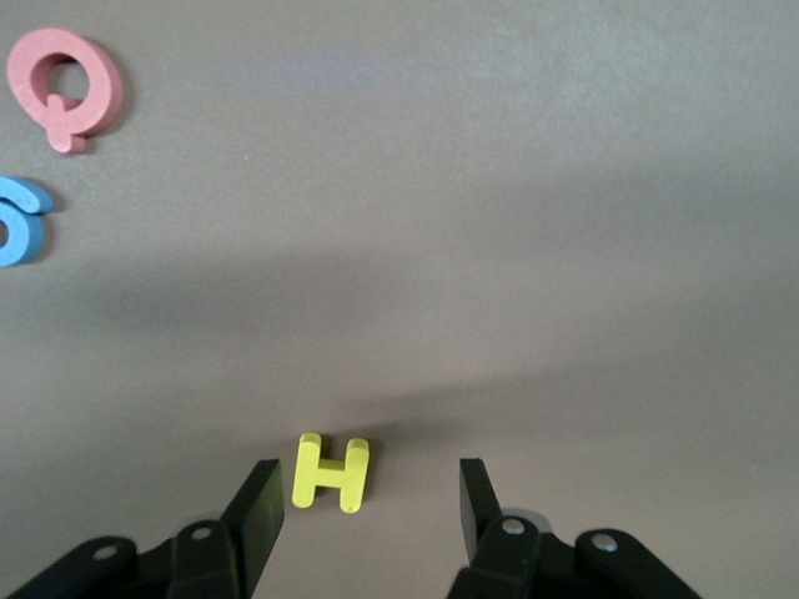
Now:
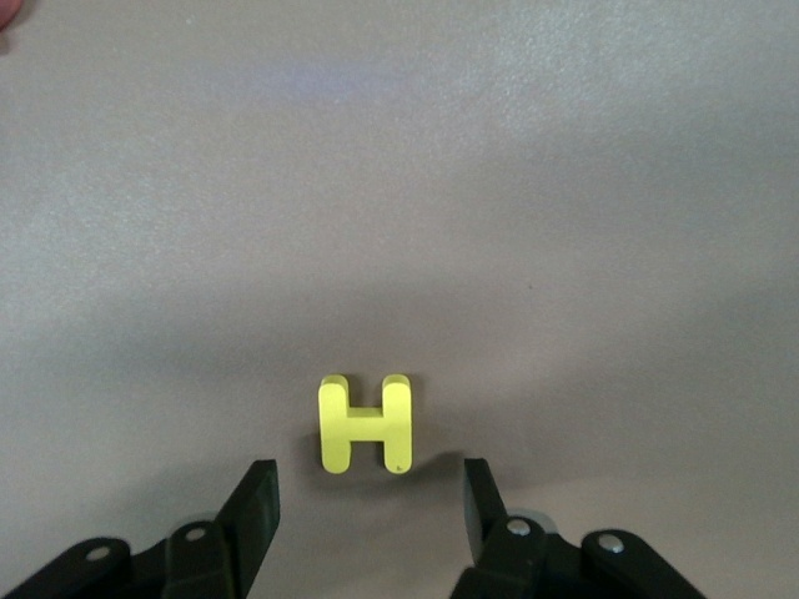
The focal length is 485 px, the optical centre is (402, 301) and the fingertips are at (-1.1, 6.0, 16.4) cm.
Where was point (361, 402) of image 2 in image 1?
[329, 454]
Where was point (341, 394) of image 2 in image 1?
[315, 450]
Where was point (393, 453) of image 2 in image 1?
[348, 497]
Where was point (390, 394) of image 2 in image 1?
[352, 455]
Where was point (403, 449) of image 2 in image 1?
[356, 495]
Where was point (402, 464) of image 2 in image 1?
[353, 506]
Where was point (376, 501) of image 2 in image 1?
[329, 536]
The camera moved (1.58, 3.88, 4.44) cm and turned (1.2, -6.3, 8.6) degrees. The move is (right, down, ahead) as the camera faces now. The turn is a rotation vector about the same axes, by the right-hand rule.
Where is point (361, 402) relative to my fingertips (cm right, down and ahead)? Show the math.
Same point in image 1: (329, 454)
Lens distortion: small
Without the rotation = (329, 454) rotated by (-1.2, 6.3, -8.6) degrees = (407, 469)
Parallax in y = 469 - 402 = 67 px
Pixels from centre = 469 - 301 = 168 px
Depth = (focal length * move down - pixels from centre * move ahead) / parallax = (485 * 3.88 - 168 * 4.44) / 67 = (1881.8 - 745.92) / 67 = 1135.88 / 67 = 17.0 cm
Right of the camera = (x - centre x) * depth / focal length = (361 - 402) * 17.0 / 485 = -1.4 cm
Down from the camera = (y - centre y) * depth / focal length = (402 - 301) * 17.0 / 485 = 3.5 cm
Offset = (right, down, depth) - fingertips = (-1.4, 3.5, 17.0) - (-1.1, 6.0, 16.4) = (-0.3, -2.5, 0.6) cm
Between the fingers? no
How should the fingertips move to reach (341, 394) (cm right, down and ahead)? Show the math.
Same point in image 1: (315, 450)
Lens distortion: small
Without the rotation = (315, 450) rotated by (-1.2, 6.3, -8.6) degrees = (392, 467)
Parallax in y = 467 - 394 = 73 px
Pixels from centre = 467 - 301 = 166 px
Depth = (focal length * move down - pixels from centre * move ahead) / parallax = (485 * 3.88 - 166 * 4.44) / 73 = (1881.8 - 737.04) / 73 = 1144.76 / 73 = 15.7 cm
Right of the camera = (x - centre x) * depth / focal length = (341 - 402) * 15.7 / 485 = -2.0 cm
Down from the camera = (y - centre y) * depth / focal length = (394 - 301) * 15.7 / 485 = 3.0 cm
Offset = (right, down, depth) - fingertips = (-2.0, 3.0, 15.7) - (-1.1, 6.0, 16.4) = (-0.9, -3.0, -0.7) cm
Between the fingers? no
